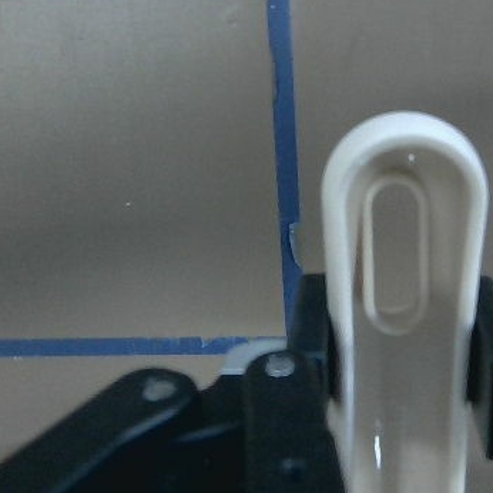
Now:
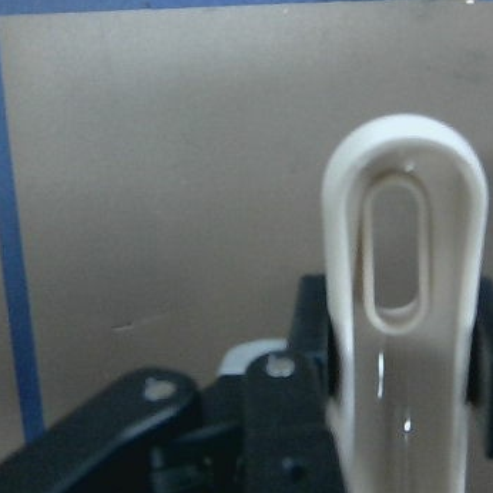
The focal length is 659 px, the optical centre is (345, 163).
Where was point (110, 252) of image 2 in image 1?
out of view
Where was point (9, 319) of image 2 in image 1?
out of view
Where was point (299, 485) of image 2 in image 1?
on the gripper
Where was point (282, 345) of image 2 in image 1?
on the gripper
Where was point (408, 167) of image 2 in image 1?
moved
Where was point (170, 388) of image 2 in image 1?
on the gripper
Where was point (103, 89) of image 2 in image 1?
out of view
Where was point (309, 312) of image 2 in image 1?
on the gripper
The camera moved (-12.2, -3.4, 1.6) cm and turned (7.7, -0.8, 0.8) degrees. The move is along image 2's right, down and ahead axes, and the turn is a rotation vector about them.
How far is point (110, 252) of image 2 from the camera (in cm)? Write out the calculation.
Match in image 1: out of view, so can't triangulate
Estimated depth ≈ 28.3 cm
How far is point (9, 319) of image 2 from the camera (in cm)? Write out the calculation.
Match in image 1: out of view, so can't triangulate
Estimated depth ≈ 28.7 cm
